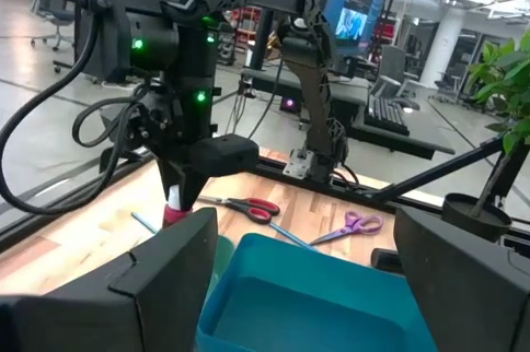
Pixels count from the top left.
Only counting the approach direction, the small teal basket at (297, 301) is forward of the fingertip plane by 29.2 centimetres.
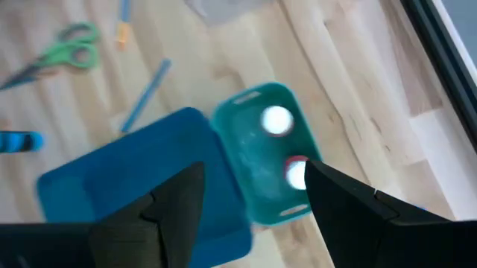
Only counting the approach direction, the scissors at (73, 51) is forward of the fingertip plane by 31.5 centimetres.
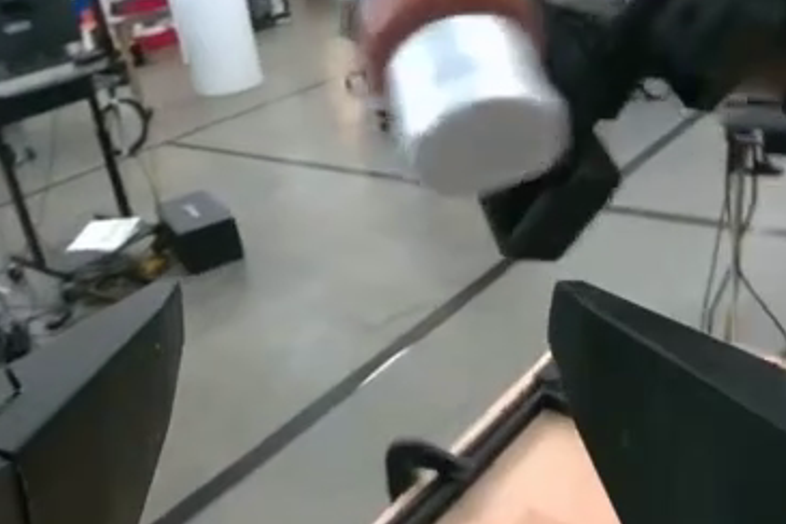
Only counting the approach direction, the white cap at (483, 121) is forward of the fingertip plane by 2.0 centimetres.
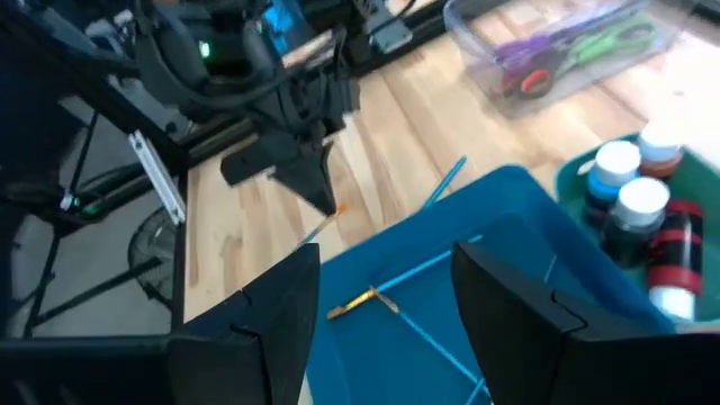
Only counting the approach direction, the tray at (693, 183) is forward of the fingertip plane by 18.7 centimetres.
